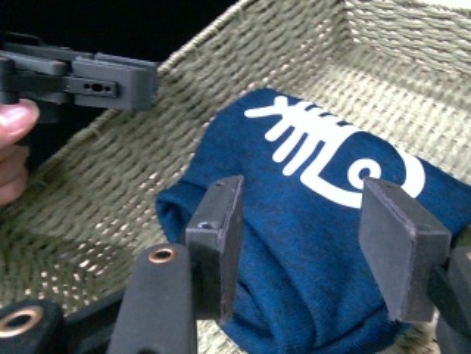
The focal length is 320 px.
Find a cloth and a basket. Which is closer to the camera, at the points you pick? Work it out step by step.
Cloth: at (311, 307), depth ~ 17.6 cm
Basket: at (455, 80), depth ~ 28.5 cm
Comparison: 17.6 < 28.5
Closer: cloth
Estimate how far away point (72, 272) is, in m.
0.284
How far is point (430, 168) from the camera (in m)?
0.196
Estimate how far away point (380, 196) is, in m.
0.089
